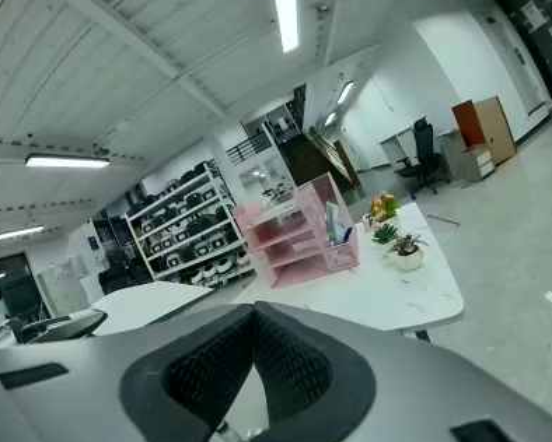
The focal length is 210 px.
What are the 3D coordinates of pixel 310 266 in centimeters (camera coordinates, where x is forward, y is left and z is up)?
(78.9, -12.8, -17.1)

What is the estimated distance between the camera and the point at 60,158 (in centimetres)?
171.5

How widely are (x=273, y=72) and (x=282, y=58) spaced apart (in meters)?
0.335

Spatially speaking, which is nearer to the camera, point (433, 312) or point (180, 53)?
point (433, 312)

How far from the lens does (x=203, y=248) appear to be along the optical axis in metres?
3.645

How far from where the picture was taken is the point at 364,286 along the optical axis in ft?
1.703

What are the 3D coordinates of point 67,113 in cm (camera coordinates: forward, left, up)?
(155.8, 234.9, 116.4)

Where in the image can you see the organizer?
(294, 235)

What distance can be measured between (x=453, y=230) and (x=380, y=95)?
3619 mm

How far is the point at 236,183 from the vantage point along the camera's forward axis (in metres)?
3.675

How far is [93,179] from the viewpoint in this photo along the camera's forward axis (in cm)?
323.8

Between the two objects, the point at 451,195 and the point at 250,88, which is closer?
the point at 451,195

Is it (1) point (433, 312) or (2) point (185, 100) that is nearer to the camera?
(1) point (433, 312)

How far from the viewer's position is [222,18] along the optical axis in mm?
1554

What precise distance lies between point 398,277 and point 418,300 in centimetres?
10.2

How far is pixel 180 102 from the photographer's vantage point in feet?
8.701

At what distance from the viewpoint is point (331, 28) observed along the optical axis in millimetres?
2126

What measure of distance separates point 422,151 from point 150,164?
202.36 inches
